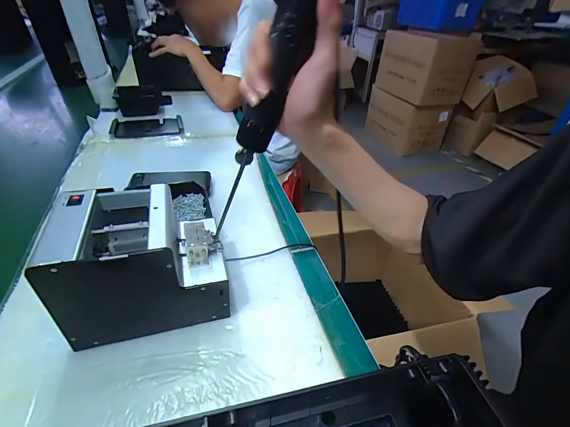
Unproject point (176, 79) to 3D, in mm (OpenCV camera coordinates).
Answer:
(-407, -502, 1122)

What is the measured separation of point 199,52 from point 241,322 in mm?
965

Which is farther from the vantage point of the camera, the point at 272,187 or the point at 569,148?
the point at 272,187

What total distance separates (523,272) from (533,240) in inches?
1.16

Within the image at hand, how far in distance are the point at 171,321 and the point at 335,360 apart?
206mm

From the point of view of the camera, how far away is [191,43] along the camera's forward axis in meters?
1.044

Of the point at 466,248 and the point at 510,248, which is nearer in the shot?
the point at 510,248

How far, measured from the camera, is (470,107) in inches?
83.95

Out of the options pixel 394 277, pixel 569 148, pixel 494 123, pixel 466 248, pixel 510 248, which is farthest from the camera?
pixel 494 123

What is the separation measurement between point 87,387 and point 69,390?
1.6 centimetres

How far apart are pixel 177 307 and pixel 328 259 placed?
2.650 ft

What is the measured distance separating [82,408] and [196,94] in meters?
1.034

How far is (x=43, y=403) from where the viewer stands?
302mm

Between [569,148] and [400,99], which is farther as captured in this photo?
[400,99]

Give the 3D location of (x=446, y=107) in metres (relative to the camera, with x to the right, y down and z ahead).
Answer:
(1.177, -0.775, 2.183)

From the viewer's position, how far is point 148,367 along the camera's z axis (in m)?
0.339

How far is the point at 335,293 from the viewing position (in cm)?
45.2

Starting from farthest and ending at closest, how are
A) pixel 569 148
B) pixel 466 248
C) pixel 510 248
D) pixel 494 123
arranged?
pixel 494 123 > pixel 466 248 > pixel 510 248 > pixel 569 148

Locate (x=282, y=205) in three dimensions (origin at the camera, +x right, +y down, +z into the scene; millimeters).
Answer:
(-6, -16, 614)

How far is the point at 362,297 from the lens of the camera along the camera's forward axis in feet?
3.781

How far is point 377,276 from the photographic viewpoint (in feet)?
4.103

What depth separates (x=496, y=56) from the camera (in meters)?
2.249

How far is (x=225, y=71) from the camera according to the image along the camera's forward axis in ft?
3.233
